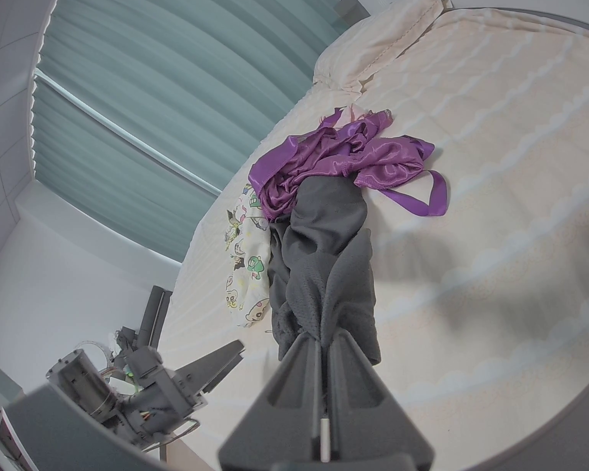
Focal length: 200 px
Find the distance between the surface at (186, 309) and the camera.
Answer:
Roughly 31.8 in
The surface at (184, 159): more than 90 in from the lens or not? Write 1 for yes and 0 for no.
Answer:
0
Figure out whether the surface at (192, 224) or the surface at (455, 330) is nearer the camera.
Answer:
The surface at (455, 330)
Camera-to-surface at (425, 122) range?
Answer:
Roughly 9.0 in
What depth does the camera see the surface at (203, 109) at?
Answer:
Roughly 51.3 in
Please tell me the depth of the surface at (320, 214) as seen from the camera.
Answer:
Roughly 9.6 in
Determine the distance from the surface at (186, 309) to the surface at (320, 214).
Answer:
Roughly 32.9 in
